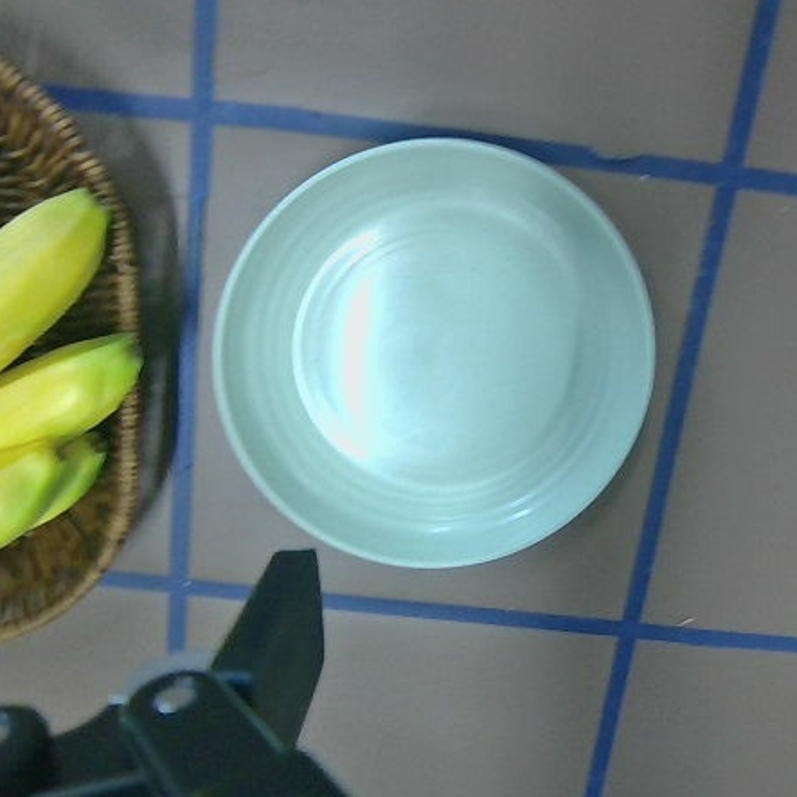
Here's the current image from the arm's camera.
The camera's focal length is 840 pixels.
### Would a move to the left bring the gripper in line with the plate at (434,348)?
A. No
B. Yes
B

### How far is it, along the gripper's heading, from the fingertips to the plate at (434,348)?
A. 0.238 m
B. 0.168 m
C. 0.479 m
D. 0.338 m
A

